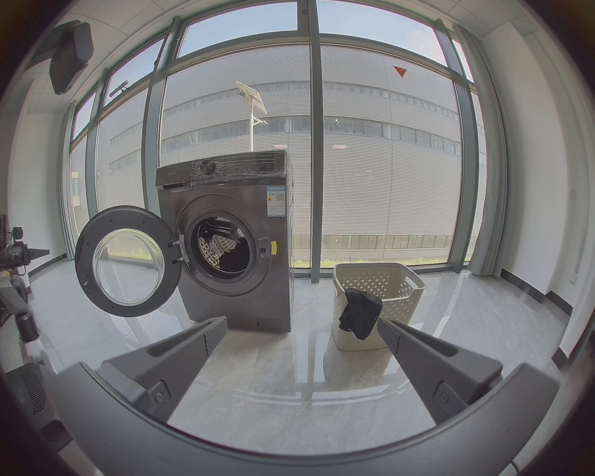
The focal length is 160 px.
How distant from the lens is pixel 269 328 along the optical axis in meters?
0.73

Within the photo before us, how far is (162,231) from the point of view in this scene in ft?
1.75

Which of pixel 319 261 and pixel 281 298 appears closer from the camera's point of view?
pixel 281 298

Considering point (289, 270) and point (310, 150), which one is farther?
point (310, 150)

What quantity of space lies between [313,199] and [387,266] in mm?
613

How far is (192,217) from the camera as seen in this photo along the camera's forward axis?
59.3cm

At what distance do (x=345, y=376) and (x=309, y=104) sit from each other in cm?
164.6

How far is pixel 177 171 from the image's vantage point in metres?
0.53

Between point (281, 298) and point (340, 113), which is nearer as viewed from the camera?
point (281, 298)

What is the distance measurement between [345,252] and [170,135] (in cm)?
186.6

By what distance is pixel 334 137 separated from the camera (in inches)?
40.03

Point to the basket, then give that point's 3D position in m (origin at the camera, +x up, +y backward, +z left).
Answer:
[397, 310], at (-0.291, -0.547, -0.395)

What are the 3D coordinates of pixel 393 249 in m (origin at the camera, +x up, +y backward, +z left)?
(-0.104, -1.253, -0.814)

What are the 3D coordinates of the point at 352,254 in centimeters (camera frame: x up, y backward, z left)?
(-13.9, -126.3, -44.3)

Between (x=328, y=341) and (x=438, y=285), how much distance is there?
3.582 feet

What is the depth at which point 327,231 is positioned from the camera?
121.1cm

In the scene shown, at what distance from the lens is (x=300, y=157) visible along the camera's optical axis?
109.5 centimetres

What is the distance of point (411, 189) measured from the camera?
1.10m
